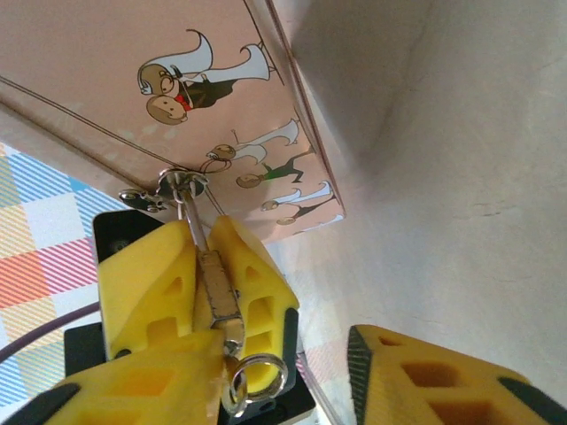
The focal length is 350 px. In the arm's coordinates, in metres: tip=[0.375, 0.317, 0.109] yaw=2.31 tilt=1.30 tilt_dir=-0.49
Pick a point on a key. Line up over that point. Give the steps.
Key: pixel (232, 346)
Spot straight below the gripper: right of the image
Error right in the image ≈ -0.007 m
Error up in the image ≈ -0.007 m
Image right, in the arm's axes = (cos(yaw), sin(yaw)) = (cos(2.31), sin(2.31)) = (-0.674, 0.739)
Image up, in the arm's axes = (-sin(yaw), cos(yaw)) = (-0.739, -0.674)
Move = error right × image right + error up × image up = -0.007 × (-0.674, 0.739) + (-0.007) × (-0.739, -0.674) = (0.010, 0.000) m
Target = tip + move = (0.375, 0.317) + (0.010, 0.000) = (0.385, 0.317) m
Length of the move = √(0.010² + 0.000²) = 0.010 m
Lined up to begin with (within 0.02 m)? 0.010 < 0.02, so yes
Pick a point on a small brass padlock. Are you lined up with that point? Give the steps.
Small brass padlock: pixel (217, 287)
Spot straight below the gripper: right of the image
Error right in the image ≈ -0.019 m
Error up in the image ≈ 0.006 m
Image right, in the arm's axes = (cos(yaw), sin(yaw)) = (cos(2.31), sin(2.31)) = (-0.674, 0.739)
Image up, in the arm's axes = (-sin(yaw), cos(yaw)) = (-0.739, -0.674)
Move = error right × image right + error up × image up = -0.019 × (-0.674, 0.739) + 0.006 × (-0.739, -0.674) = (0.008, -0.018) m
Target = tip + move = (0.375, 0.317) + (0.008, -0.018) = (0.383, 0.299) m
Length of the move = √(0.008² + (-0.018)²) = 0.01970 m
Lined up (within 0.02 m)? 0.01970 < 0.02, so yes
